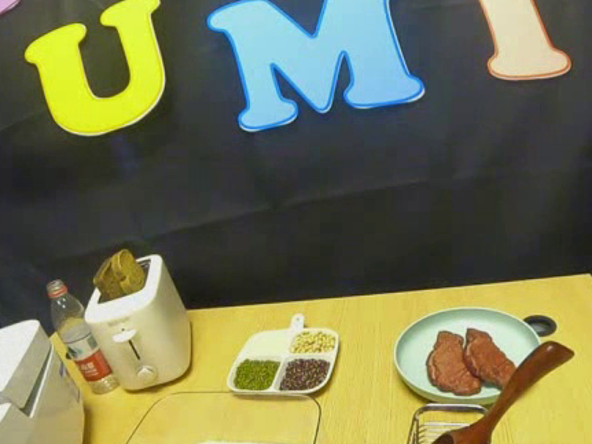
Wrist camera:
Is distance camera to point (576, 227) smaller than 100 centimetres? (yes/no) Yes.
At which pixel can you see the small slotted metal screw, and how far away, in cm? I don't see the small slotted metal screw anywhere in the frame.
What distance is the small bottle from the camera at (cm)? 61.5 centimetres.
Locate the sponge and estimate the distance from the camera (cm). I can't tell, because I don't see any sponge.
